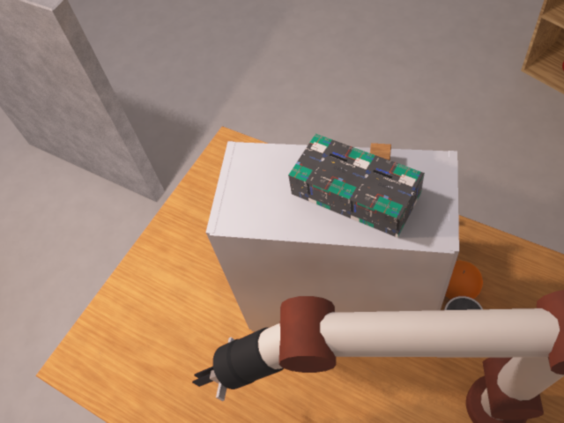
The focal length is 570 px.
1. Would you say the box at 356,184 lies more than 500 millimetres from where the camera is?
yes
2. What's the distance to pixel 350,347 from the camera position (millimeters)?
Looks like 773 millimetres.
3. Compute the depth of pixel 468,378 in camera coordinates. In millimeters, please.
Estimated at 1089 millimetres.
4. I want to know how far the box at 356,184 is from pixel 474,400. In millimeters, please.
The distance is about 505 millimetres.
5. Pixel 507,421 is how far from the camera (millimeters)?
Close to 1010 millimetres.
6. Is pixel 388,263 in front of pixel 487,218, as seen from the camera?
yes
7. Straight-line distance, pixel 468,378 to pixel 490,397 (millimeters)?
~160 millimetres
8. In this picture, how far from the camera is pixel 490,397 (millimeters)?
Depth: 931 millimetres.
